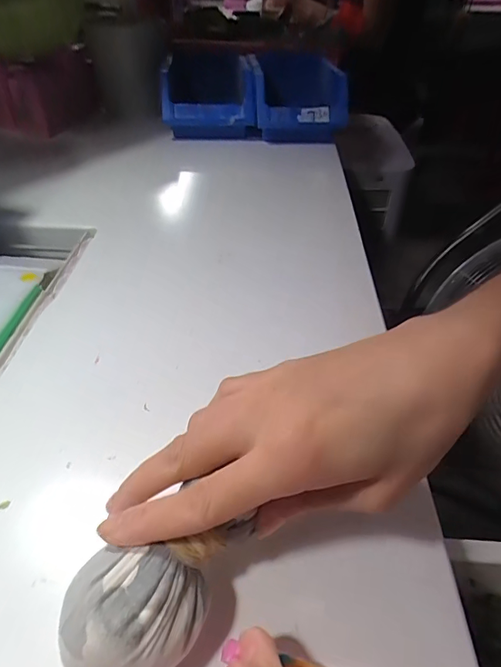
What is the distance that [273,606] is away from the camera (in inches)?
7.24

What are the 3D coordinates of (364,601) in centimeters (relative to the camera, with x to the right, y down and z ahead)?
(4.9, 11.6, 18.9)

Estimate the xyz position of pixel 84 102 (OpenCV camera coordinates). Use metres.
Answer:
(-0.241, -0.335, 0.633)

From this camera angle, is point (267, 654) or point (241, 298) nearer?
point (267, 654)

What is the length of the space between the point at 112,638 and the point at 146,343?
83.8 cm

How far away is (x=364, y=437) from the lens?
0.484ft

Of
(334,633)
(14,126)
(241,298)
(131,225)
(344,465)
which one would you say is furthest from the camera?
(241,298)

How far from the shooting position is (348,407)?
15.1 cm

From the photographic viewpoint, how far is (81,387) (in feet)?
3.093

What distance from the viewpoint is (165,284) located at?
0.876 metres

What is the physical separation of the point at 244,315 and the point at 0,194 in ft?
1.623

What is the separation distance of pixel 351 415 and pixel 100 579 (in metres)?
0.107

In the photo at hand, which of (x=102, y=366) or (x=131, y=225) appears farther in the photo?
(x=102, y=366)

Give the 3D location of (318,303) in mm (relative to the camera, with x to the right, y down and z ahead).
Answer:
(141, -63, 911)

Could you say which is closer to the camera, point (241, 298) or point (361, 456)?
point (361, 456)

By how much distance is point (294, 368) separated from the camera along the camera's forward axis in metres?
0.175

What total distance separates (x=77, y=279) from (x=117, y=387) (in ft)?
0.885

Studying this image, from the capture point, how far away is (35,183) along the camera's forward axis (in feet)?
2.231

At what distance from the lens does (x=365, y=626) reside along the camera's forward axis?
0.182m

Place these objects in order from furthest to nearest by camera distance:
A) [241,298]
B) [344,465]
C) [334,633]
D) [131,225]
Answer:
[241,298]
[131,225]
[334,633]
[344,465]

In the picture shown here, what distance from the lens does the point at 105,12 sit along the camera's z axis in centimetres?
96.1

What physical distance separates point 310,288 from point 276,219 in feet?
0.638

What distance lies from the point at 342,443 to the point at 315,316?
0.801 metres
